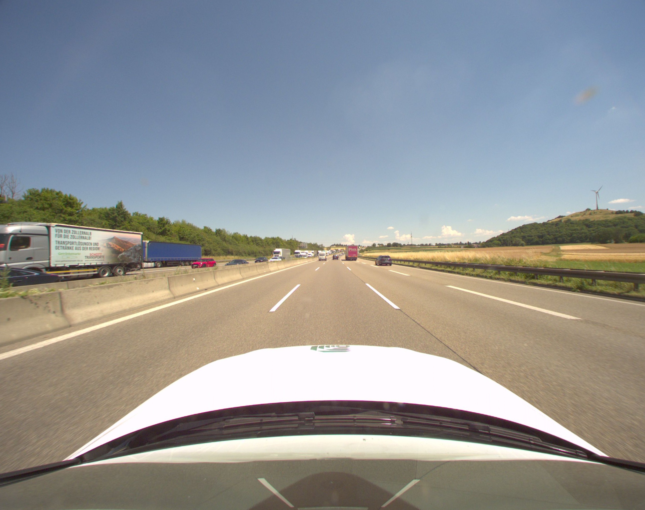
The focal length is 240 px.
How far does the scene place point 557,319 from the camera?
5430mm

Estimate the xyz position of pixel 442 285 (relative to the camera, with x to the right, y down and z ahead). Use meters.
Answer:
(5.59, 1.52, 11.68)

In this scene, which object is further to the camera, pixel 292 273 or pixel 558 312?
pixel 292 273

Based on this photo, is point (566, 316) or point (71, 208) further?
point (71, 208)

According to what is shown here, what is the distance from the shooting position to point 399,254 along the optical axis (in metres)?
52.3

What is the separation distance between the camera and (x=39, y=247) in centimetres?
1499

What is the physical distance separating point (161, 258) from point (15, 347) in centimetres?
3872

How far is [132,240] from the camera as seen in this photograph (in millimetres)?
21913

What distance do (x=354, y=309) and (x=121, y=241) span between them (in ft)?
76.4

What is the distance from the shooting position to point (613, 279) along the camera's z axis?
8.65m

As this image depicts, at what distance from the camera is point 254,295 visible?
9.43 metres

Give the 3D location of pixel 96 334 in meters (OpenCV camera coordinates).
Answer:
(-4.56, 1.59, 4.79)

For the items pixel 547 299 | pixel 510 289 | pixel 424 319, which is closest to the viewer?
pixel 424 319

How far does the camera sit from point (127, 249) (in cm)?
2135

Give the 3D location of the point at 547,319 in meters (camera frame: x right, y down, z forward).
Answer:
(5.06, 1.48, 5.55)

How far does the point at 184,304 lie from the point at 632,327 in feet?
36.8

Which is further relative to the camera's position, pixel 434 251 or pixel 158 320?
pixel 434 251

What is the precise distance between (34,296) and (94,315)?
4.06 ft

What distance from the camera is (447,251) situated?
113 ft

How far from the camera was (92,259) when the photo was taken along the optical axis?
18.2m

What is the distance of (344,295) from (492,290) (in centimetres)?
614

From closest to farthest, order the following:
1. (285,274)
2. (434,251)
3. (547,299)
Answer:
(547,299) < (285,274) < (434,251)

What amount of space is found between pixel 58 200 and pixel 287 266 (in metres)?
39.1
